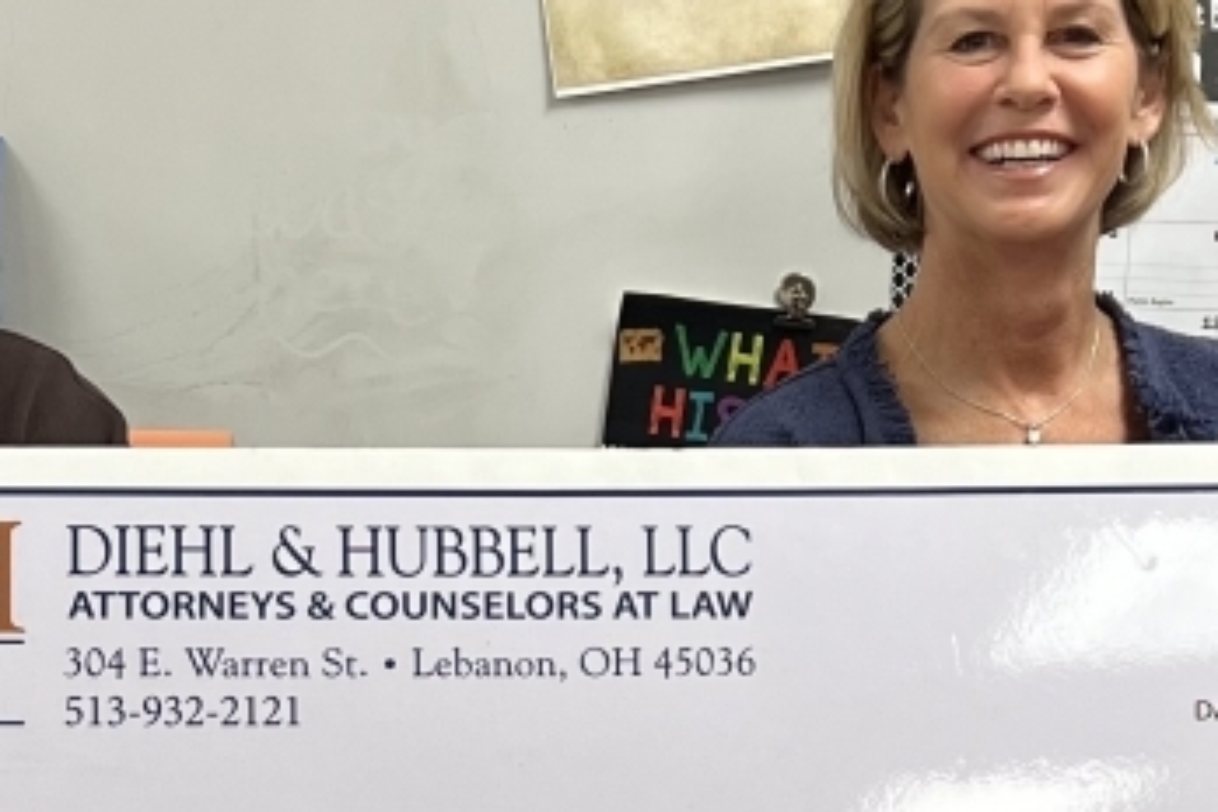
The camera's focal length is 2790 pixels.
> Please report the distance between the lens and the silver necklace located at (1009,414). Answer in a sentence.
From where the picture was taken, the silver necklace located at (1009,414) is about 1.51 metres away.
